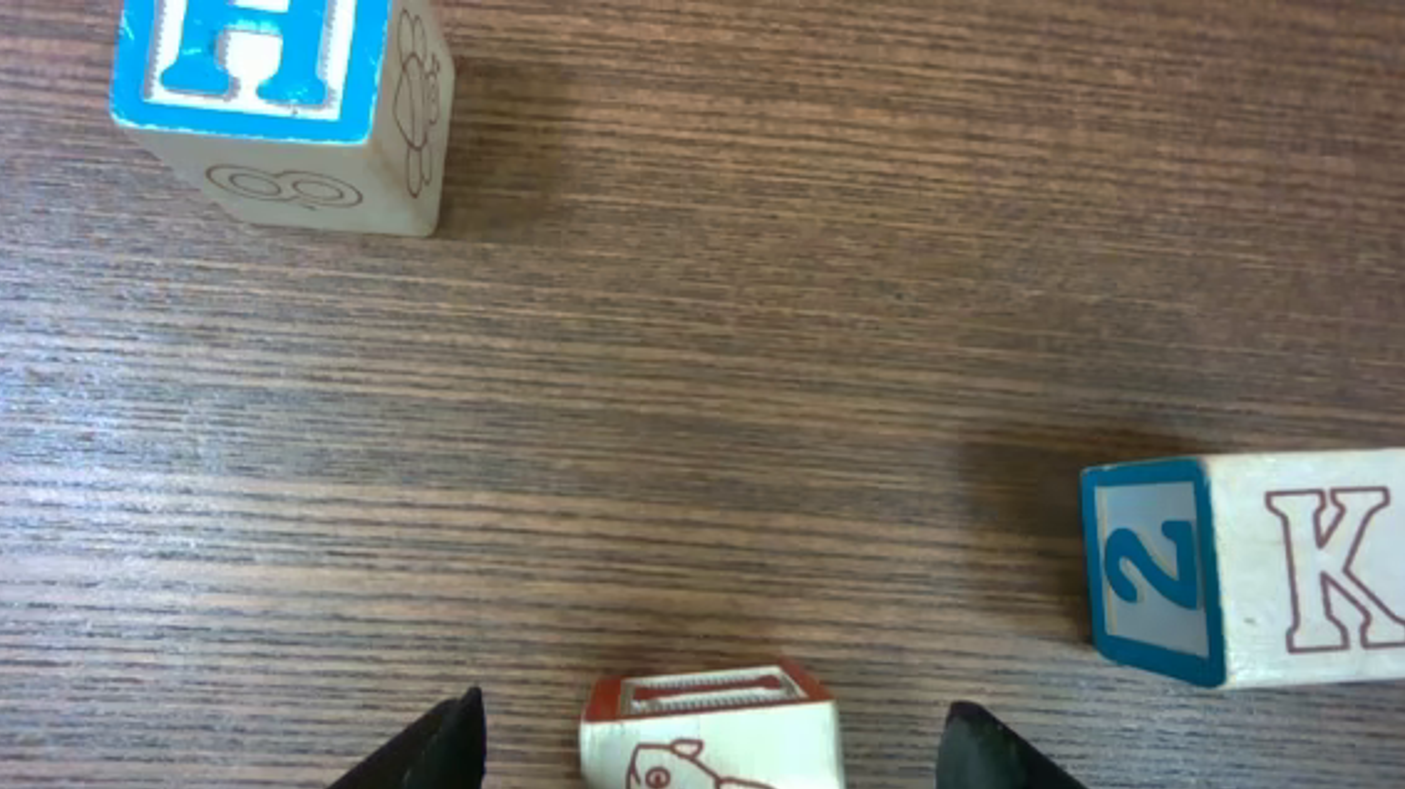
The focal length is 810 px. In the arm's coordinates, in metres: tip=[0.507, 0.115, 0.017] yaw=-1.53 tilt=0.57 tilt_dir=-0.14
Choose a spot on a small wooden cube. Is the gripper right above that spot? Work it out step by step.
Small wooden cube: at (1269, 584)
Spot straight below the gripper: (710, 739)
Offset right in the image: about 0.069 m
Offset up in the image: about 0.018 m
Image right, in the arm's axes = (cos(yaw), sin(yaw)) = (cos(-1.53), sin(-1.53)) = (0.041, -0.999)
Image up, in the arm's axes = (-sin(yaw), cos(yaw)) = (0.999, 0.041)
Move = offset right * image right + offset up * image up = 0.069 * (0.041, -0.999) + 0.018 * (0.999, 0.041) = (0.021, -0.068) m
New position = tip + move = (0.507, 0.115) + (0.021, -0.068) = (0.528, 0.047) m
Distance to move = sqrt(0.021^2 + (-0.068)^2) = 0.071 m
Lined up (within 0.02 m)? 0.071 >= 0.02, so no
